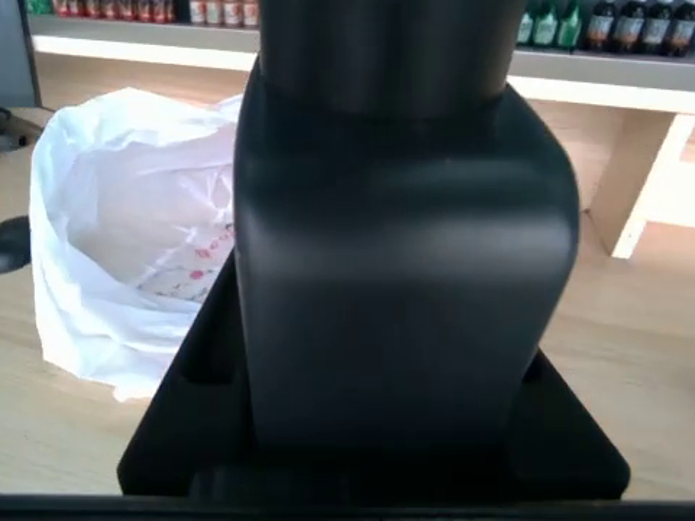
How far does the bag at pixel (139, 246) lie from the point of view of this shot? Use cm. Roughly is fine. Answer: roughly 48 centimetres
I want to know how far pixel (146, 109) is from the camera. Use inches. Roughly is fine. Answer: roughly 17 inches
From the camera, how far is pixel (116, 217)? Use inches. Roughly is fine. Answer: roughly 19 inches
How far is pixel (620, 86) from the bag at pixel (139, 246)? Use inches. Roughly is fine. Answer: roughly 20 inches
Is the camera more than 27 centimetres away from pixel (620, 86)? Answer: yes
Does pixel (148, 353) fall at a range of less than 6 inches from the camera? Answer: no
